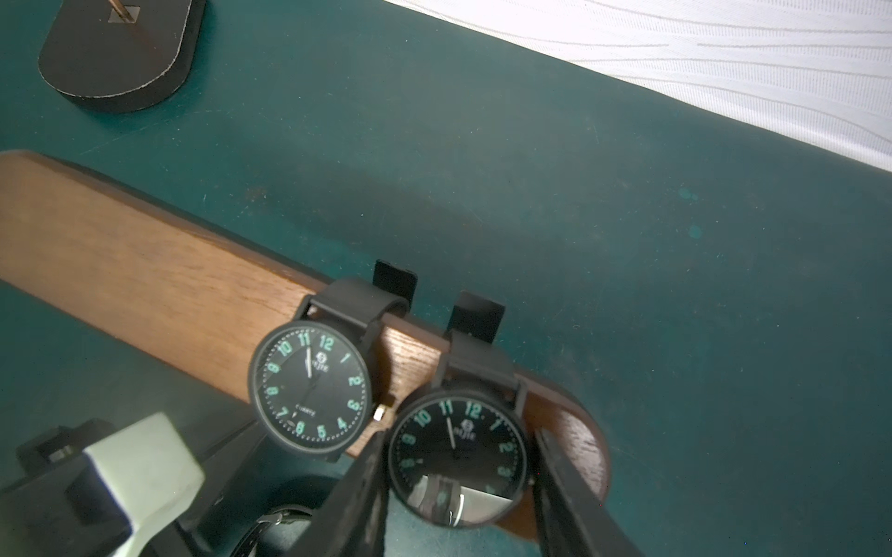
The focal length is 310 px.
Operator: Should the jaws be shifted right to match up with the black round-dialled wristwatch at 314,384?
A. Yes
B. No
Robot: B
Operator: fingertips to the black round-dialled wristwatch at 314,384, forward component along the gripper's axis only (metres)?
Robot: 0.008 m
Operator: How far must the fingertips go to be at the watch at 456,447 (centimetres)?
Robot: 1.0 cm
